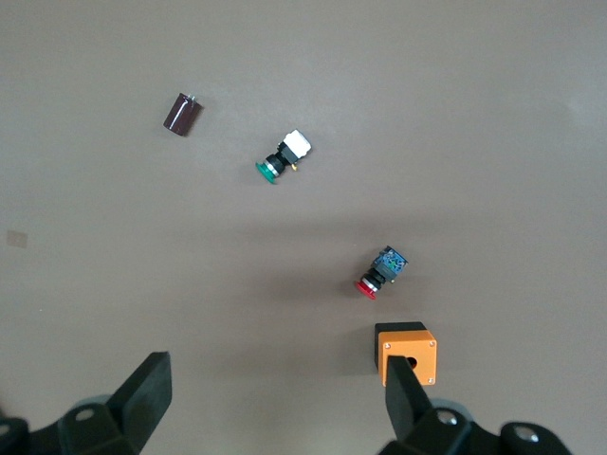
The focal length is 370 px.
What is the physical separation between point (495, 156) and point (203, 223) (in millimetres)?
439

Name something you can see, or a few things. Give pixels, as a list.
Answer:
- orange box (407, 350)

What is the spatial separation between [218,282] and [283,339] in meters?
0.137

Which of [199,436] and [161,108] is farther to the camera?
[199,436]

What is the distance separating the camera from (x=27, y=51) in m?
0.502

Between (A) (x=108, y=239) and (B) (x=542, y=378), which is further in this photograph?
(B) (x=542, y=378)

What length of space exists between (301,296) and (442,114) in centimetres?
33.8

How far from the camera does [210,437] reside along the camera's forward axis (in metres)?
0.611

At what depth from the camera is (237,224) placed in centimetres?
54.6

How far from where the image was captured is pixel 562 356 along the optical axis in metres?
0.587

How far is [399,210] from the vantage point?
0.544 m

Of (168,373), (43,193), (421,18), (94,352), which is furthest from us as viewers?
(94,352)

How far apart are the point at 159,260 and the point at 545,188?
587mm

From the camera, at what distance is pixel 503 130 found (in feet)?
1.719

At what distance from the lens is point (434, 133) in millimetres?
524

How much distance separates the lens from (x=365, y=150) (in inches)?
20.79

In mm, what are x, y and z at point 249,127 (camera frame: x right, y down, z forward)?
(-80, -144, 521)

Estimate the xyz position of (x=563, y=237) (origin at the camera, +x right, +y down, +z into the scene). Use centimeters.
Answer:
(39.2, 1.3, 55.2)
